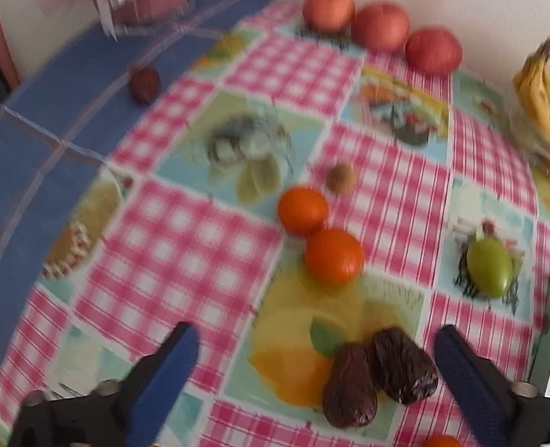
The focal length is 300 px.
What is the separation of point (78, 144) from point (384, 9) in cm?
38.3

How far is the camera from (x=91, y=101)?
0.902 feet

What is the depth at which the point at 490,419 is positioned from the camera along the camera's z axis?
0.052 meters

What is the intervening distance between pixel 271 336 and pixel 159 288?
3.29 inches

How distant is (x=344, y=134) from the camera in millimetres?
265

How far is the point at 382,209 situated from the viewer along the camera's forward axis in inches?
9.23

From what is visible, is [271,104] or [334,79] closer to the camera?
[271,104]

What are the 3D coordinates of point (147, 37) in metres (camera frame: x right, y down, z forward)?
(-0.182, -0.253, 0.332)

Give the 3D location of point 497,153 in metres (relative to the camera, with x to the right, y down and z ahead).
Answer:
(0.255, -0.087, 0.275)

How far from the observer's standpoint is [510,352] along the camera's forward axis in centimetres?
18.3

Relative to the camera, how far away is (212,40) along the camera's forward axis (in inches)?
12.86

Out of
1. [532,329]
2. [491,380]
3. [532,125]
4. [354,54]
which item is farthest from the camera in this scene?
[354,54]

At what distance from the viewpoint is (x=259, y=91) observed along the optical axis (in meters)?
0.282

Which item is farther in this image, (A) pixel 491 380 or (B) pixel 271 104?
(B) pixel 271 104

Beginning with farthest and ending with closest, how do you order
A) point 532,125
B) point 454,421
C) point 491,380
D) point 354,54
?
point 354,54, point 532,125, point 454,421, point 491,380

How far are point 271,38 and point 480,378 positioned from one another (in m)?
0.386

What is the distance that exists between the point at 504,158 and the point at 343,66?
0.720 ft

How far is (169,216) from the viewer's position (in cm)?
22.0

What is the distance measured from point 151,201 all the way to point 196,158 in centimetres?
5.1

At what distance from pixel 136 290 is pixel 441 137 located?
315 millimetres

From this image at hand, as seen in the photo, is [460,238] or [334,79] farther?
[334,79]

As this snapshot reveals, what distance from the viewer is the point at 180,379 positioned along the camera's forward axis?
7.9cm

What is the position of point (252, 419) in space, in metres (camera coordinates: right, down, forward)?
(-0.018, 0.123, 0.162)
